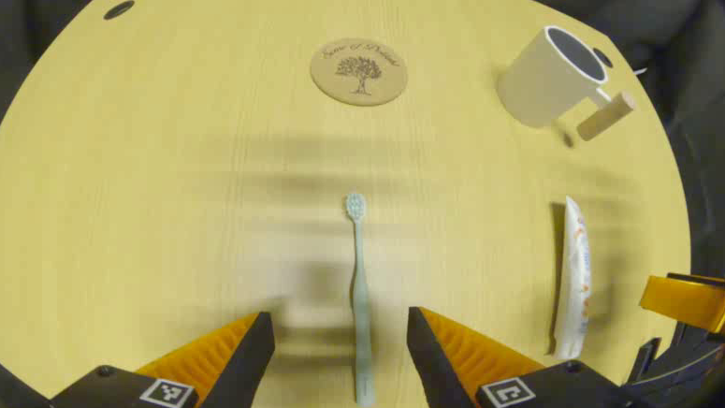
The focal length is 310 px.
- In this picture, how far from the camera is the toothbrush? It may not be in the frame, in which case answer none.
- Close to 191 millimeters.
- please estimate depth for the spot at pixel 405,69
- Somewhere near 245 millimeters.
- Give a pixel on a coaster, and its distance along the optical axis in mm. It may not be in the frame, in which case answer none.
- 359,71, 237 millimeters
